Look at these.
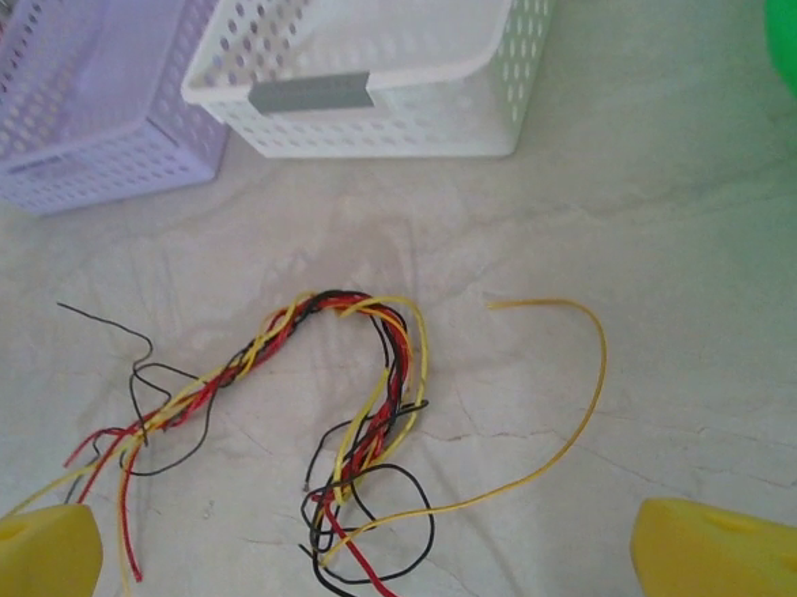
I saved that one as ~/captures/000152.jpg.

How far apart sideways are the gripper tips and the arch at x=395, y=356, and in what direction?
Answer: 1.9 cm to the right to line up with the arch at x=395, y=356.
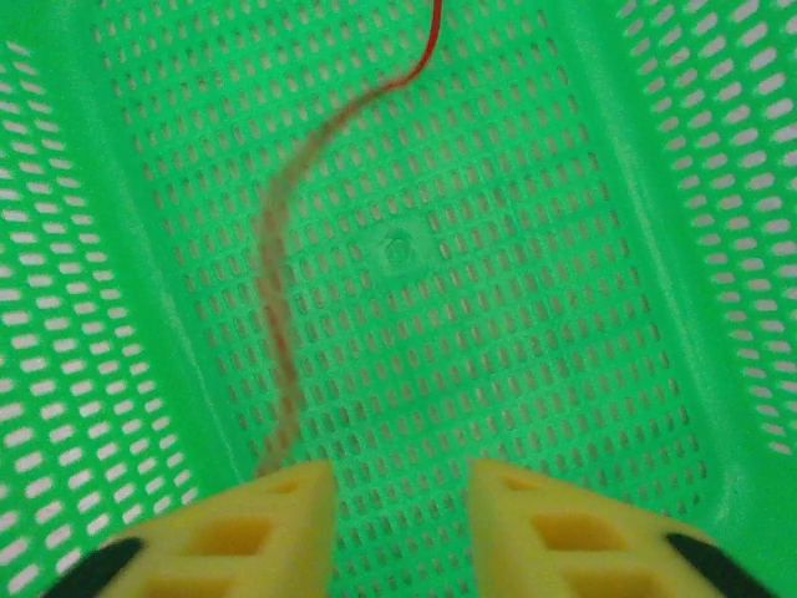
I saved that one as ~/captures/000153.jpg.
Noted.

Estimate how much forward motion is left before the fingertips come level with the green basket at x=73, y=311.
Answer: 6.8 cm in the pointing direction.
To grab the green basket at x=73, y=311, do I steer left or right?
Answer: Left, that's it.
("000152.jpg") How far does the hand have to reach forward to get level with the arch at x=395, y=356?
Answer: That'd be 18.0 cm.
